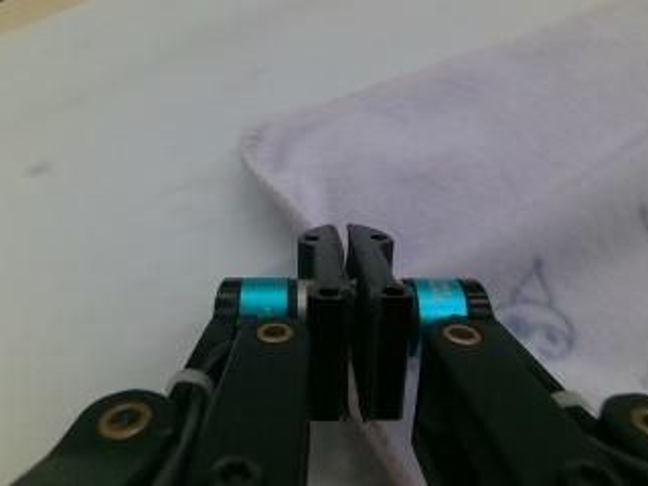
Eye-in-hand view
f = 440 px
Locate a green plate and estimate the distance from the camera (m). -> Not in the image.
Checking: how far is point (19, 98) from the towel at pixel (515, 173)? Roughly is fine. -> Roughly 0.18 m.
